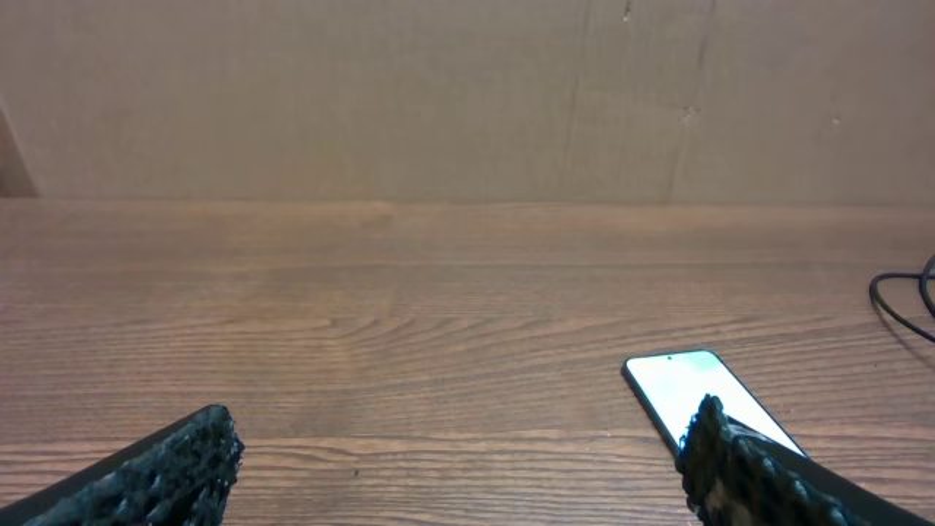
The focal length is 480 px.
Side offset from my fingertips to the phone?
Right by 14.4 centimetres
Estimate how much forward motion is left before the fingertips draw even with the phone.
19.7 centimetres
